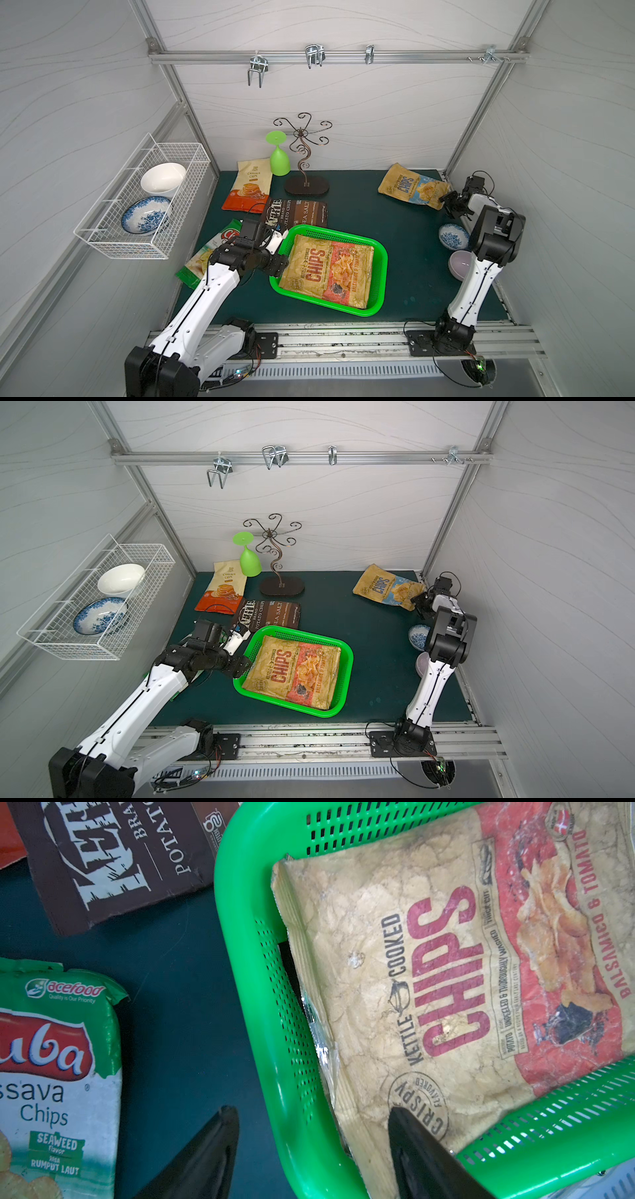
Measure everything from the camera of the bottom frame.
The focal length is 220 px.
> How much do the fingers need to go left or right to get in line with the tan-and-red CHIPS bag at [396, 957]?
0.055 metres to the right
> How far left or right of the fingertips is the green basket at [247, 973]?
0.037 metres to the left
> How far forward of the tool tip is the tan-and-red CHIPS bag at [396, 957], along the tool axis?
0.082 metres
> Up-down offset from the TCP line to the green basket at [247, 973], per the wrist camera?
0.041 metres up
> distance camera the green basket at [247, 973]
0.126 metres
